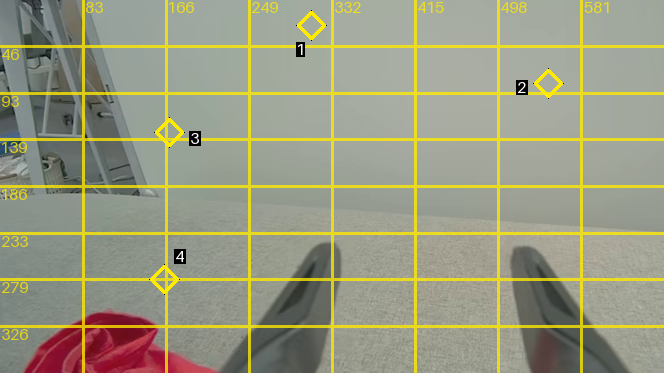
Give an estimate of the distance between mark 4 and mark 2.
About 20.4 in
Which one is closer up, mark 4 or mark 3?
Mark 4
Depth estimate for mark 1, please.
About 26.8 in
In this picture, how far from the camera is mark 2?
About 22.0 in
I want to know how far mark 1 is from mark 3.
About 15.0 in
